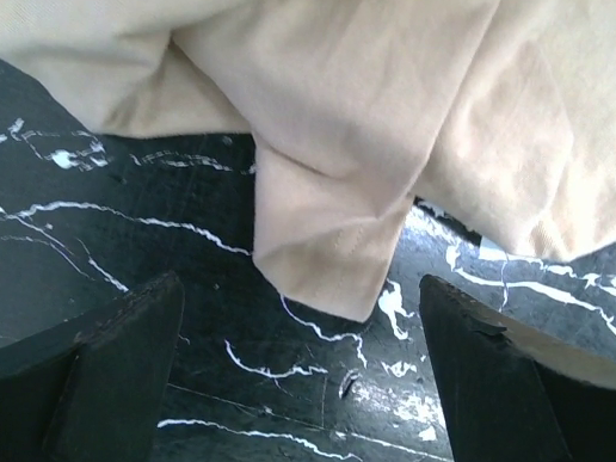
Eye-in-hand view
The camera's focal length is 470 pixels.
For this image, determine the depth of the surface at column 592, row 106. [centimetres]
15.8 centimetres.
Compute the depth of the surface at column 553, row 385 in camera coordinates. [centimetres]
7.1 centimetres.
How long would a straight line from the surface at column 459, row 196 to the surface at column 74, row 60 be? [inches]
4.9 inches.
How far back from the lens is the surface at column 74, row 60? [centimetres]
13.6 centimetres.
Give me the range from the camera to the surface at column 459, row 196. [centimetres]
14.8 centimetres.
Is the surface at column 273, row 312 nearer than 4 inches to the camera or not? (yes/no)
No.
